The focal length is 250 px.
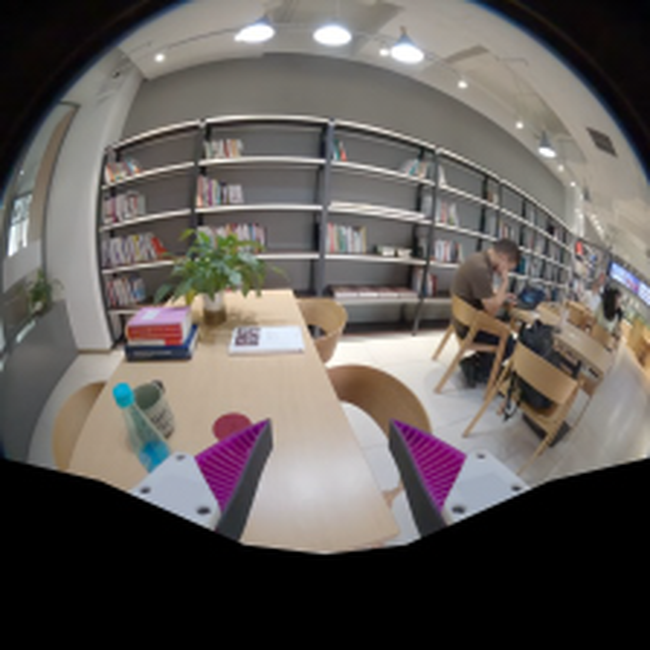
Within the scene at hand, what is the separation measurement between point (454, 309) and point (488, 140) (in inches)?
110.54

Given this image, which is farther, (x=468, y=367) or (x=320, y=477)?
(x=468, y=367)

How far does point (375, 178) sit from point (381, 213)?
1.478 ft

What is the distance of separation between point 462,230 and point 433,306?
105.0 centimetres

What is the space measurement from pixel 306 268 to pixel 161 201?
1.647 metres

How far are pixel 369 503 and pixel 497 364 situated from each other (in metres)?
1.646

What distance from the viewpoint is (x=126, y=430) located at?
0.405 metres

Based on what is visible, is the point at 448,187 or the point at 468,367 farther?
the point at 448,187

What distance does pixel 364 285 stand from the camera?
8.790 ft

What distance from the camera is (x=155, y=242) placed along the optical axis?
1830 mm

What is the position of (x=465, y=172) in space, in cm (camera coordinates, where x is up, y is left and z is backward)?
(186.4, -171.8, -233.5)

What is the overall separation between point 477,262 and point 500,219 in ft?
6.916

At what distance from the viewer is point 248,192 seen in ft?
6.672

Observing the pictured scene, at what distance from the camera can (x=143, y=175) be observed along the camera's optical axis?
145.2cm

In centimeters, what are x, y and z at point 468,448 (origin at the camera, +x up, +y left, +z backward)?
(-78.1, -89.8, -126.6)

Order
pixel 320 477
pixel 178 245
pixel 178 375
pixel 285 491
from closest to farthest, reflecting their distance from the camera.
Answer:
1. pixel 285 491
2. pixel 320 477
3. pixel 178 375
4. pixel 178 245

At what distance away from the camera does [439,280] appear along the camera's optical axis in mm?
2874

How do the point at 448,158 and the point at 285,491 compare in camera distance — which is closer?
the point at 285,491

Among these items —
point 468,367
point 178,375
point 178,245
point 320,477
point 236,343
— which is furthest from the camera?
point 178,245

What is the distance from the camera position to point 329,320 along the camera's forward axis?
130.1cm

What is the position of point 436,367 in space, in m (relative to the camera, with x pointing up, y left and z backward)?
(-0.392, -1.015, -2.151)

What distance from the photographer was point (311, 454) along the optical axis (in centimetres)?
45.6

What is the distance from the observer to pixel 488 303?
1450 mm
